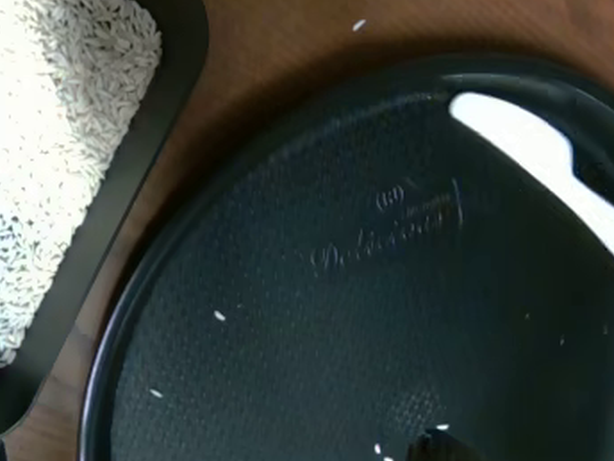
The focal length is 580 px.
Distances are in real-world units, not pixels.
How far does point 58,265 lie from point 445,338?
199 millimetres

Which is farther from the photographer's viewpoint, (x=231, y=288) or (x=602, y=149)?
(x=602, y=149)

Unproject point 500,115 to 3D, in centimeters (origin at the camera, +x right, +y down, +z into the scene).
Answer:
(8.9, -5.4, 29.5)

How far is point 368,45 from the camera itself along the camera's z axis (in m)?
0.27

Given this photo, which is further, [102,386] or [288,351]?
[288,351]

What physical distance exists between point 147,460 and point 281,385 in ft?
0.24

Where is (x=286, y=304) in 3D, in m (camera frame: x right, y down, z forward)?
(-0.010, 0.035, 0.272)

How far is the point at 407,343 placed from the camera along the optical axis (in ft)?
1.01

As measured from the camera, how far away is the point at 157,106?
22.6 centimetres

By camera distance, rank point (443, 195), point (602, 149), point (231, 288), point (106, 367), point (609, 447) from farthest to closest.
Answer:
point (609, 447) → point (602, 149) → point (443, 195) → point (231, 288) → point (106, 367)

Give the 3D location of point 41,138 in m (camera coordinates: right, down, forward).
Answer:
(-0.102, -0.036, 0.212)

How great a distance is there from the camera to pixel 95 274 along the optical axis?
8.93 inches

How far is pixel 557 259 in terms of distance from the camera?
1.094 feet

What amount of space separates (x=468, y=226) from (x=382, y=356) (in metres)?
0.08

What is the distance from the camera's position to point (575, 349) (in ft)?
1.16

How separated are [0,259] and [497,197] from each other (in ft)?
0.77

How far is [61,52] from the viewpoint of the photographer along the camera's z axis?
0.21 metres

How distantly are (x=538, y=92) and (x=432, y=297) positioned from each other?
108 mm

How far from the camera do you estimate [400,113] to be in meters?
0.27

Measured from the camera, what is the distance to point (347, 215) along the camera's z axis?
0.901ft

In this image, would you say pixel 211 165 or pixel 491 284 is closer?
pixel 211 165

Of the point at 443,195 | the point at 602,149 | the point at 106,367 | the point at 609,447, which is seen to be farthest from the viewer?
the point at 609,447

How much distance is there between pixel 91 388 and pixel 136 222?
7.4cm
